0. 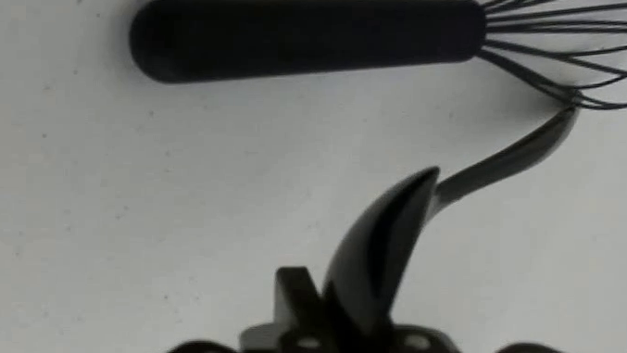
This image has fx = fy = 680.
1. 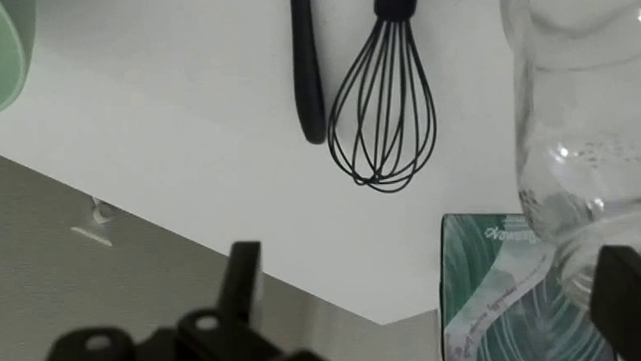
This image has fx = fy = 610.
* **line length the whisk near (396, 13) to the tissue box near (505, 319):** 25.5 centimeters
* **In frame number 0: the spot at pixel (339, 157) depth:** 27.4 centimeters
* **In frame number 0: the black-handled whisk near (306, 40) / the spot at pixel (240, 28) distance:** 2.5 centimeters
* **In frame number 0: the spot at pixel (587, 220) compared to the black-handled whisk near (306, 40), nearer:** the black-handled whisk near (306, 40)
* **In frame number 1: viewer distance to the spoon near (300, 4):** 33.0 centimeters
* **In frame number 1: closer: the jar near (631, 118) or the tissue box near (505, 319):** the jar
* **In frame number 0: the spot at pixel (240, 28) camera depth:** 20.5 centimeters
